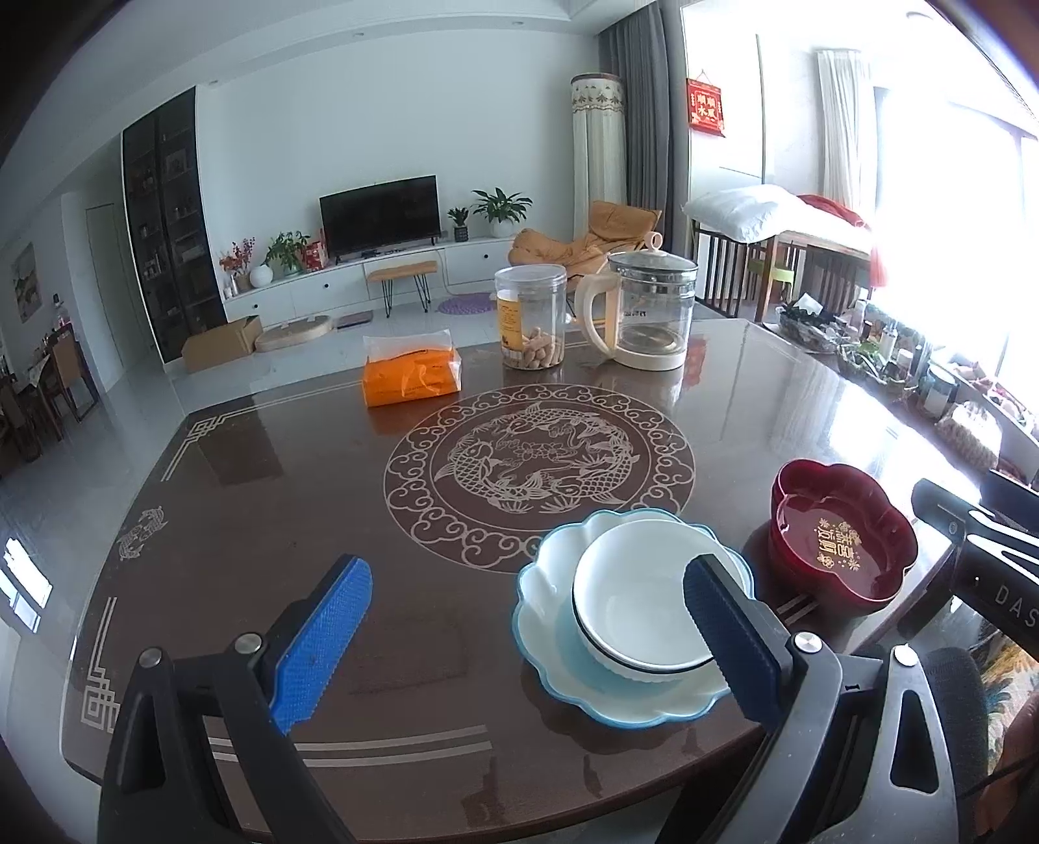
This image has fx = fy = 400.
How wide does the orange tissue pack measure (centimeters)? A rough figure will do. Say it as you would aloud. Answer: Nine centimetres.
Between the red flower-shaped dish seen at column 838, row 537 and the pale blue scalloped plate, what's closest to the camera? Answer: The pale blue scalloped plate.
What's the span of the orange tissue pack along its longest direction (centimeters)? A rough figure will do. Say it as you would aloud. Answer: Fifteen centimetres.
